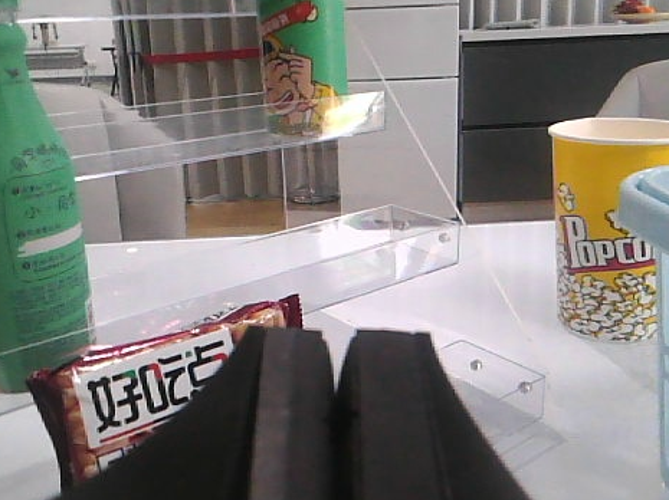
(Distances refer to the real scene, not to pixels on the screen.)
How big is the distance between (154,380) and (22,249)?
87 mm

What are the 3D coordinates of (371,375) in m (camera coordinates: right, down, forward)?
(0.005, 0.017, 0.098)

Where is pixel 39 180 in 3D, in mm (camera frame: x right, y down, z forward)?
(-138, -33, 332)

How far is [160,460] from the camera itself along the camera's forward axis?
7.7 cm

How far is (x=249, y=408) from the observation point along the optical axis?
0.299 ft

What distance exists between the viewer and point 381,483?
76 millimetres

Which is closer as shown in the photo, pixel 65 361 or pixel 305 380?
pixel 305 380

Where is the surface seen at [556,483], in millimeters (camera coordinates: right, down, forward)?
(135, 142, 439)

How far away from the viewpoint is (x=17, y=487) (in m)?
0.453

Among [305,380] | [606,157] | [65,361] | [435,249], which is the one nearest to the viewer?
[305,380]

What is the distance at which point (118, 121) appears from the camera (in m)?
0.422

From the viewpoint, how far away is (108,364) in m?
0.328

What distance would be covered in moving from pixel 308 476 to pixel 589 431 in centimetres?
45.6

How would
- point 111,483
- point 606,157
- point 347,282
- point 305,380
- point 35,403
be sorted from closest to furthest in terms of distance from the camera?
point 111,483 < point 305,380 < point 35,403 < point 347,282 < point 606,157

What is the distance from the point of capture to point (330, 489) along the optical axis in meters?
0.080

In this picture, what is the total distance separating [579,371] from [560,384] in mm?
28

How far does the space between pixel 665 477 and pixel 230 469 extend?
40.6cm

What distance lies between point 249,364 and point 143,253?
2.706 feet

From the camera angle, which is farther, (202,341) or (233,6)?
(233,6)

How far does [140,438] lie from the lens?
1.089 ft

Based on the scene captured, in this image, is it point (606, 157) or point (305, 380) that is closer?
point (305, 380)

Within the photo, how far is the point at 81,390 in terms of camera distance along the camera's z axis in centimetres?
31.9

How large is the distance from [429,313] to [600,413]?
0.209 meters
